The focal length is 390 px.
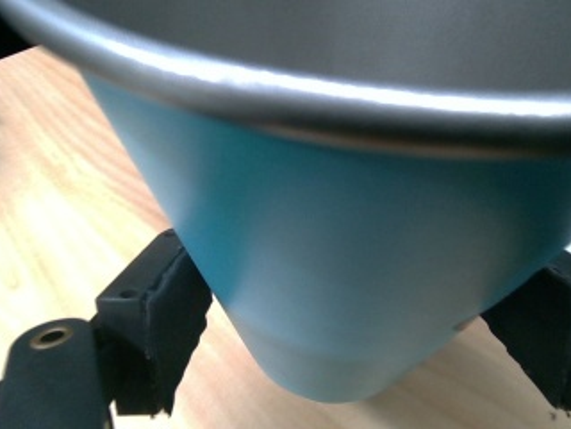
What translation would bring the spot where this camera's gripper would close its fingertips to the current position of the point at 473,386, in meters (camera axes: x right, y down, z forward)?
(0.066, 0.066, 0.049)

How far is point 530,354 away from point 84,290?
20.6 cm

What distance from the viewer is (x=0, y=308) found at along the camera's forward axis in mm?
208

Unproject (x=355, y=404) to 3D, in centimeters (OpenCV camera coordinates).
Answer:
(3.0, 8.1, 16.2)

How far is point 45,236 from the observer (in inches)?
9.27

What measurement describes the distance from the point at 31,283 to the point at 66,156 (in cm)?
10.4

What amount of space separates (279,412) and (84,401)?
0.129m

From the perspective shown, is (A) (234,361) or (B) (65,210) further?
(B) (65,210)

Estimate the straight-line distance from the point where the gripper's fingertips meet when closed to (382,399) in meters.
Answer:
0.090

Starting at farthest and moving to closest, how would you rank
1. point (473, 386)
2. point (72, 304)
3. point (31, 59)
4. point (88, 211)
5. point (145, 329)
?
1. point (31, 59)
2. point (88, 211)
3. point (72, 304)
4. point (473, 386)
5. point (145, 329)

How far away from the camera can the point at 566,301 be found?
6.6 cm

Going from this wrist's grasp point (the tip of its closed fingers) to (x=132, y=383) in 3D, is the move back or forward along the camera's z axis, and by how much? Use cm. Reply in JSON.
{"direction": "back", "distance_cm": 4.2}

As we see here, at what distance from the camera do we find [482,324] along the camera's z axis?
0.586 feet

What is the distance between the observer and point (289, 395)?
6.59 inches

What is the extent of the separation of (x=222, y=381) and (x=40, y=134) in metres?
0.241

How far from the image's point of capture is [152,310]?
0.068 meters

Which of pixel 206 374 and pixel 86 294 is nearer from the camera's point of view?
pixel 206 374

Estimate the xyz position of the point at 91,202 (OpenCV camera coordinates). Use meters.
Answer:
(-0.122, -0.007, 0.252)

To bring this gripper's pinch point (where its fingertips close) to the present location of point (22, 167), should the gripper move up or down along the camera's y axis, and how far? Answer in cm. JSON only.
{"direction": "up", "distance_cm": 4.1}

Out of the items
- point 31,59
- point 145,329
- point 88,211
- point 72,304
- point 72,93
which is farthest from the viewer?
point 31,59

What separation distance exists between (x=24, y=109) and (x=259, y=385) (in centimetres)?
29.9

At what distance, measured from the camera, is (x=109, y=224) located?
0.240m

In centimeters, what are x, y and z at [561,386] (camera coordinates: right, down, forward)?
(5.0, 3.1, 6.7)

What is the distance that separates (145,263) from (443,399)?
0.466 ft

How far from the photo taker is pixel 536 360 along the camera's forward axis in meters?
0.073

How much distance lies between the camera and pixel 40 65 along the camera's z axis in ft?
1.226

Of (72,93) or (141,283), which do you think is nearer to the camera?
(141,283)
